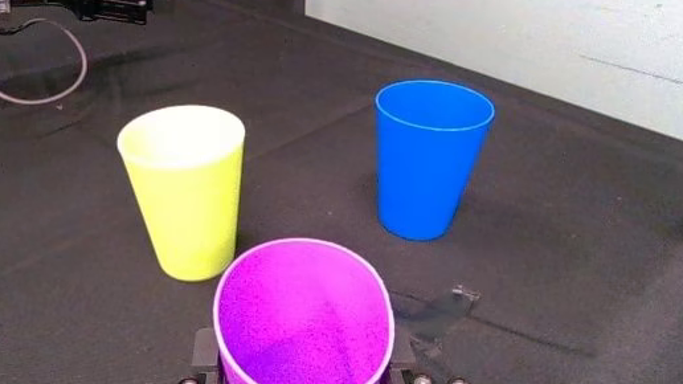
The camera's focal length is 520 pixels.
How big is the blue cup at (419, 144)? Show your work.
Physical span ≈ 9.5 cm
Opposite edges: (386, 227), (444, 83)
Span in pixels = √((444 - 386)² + (227 - 83)²) = 155 px
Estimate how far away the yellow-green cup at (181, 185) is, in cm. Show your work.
Physical span ≈ 9.5 cm
Opposite edges: (181, 106), (181, 278)
Span in pixels = 278 - 106 = 172 px
Distance = focal length · physical span / span in pixels = 520 · 9.5 / 172 = 28.7 cm
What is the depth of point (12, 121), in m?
0.454
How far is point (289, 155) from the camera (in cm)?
40.1
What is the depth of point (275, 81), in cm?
51.8
